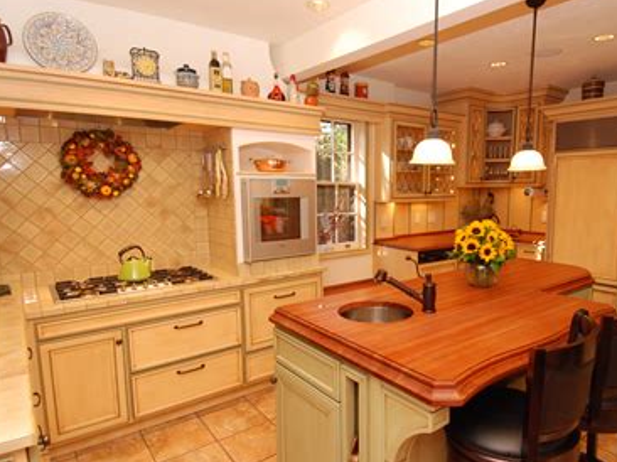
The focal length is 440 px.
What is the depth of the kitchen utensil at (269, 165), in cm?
321.8
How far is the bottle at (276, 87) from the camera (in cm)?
317.4
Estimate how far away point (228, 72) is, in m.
2.986
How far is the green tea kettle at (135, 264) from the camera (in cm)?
284.1
